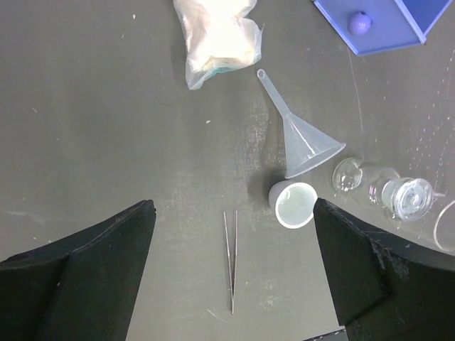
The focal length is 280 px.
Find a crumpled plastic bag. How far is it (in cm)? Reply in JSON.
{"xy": [216, 35], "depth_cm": 21.3}
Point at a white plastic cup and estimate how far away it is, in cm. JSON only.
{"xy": [293, 204], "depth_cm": 27.8}
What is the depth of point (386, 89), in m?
0.31
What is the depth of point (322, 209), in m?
0.13
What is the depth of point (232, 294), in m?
0.31
